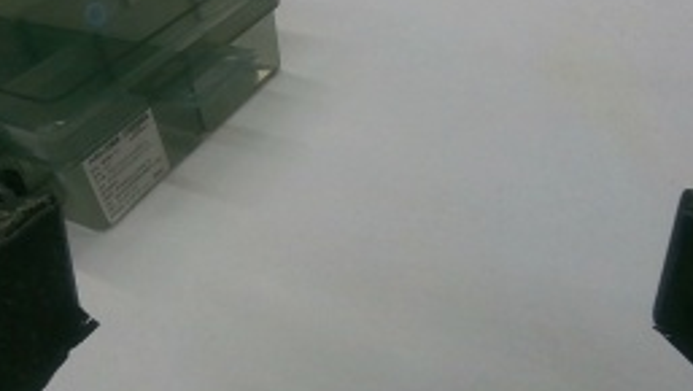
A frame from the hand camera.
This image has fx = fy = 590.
Given the spot at (39, 122) and the spot at (454, 171), return the one closer to the camera.
spot at (39, 122)

How far back from the lens is the white label at (119, 168)? I need it in centimeters. Leave out the unit.
20.7

Which is farther out, the spot at (397, 163) or the spot at (217, 279)?
spot at (397, 163)

Estimate, in the real 3D scene, the distance from the spot at (254, 257) to the white label at (119, 168). I need it in centimeters. Leave out the unit.
6.0

How much more distant from the viewpoint is the spot at (254, 257) than the spot at (268, 365)? I need it in centimeters. Leave out the unit.
3.4

What is the depth value of the spot at (470, 200)? I need it in centimeters. Leave out the unit.
20.7

